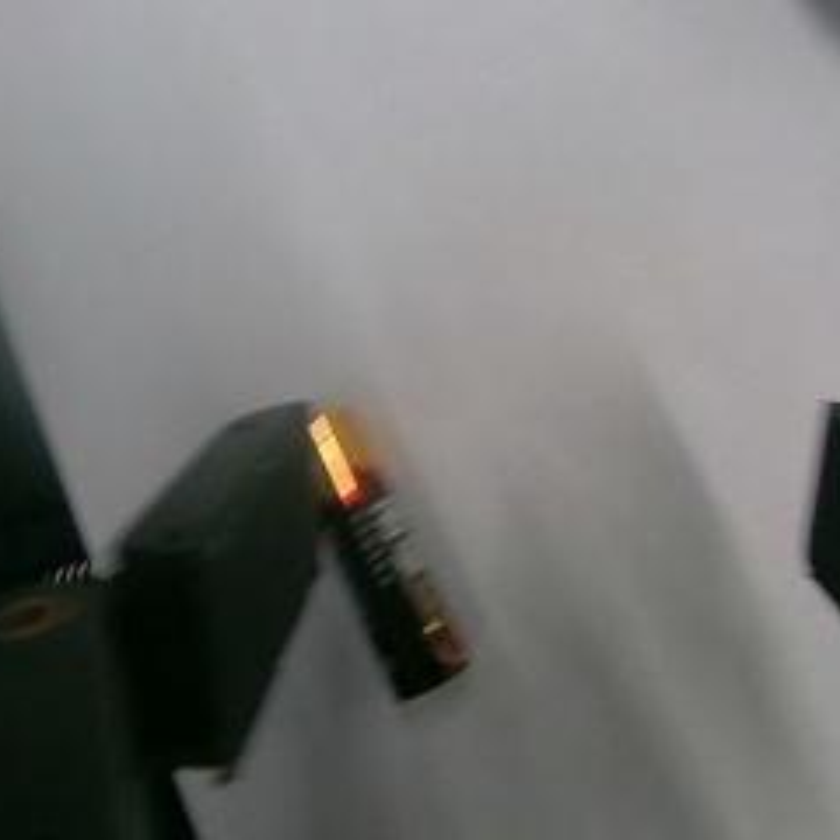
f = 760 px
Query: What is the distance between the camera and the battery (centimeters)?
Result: Around 12.7 cm
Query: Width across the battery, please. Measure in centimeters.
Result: Around 1.2 cm
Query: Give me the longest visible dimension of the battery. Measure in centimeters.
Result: Around 4.9 cm
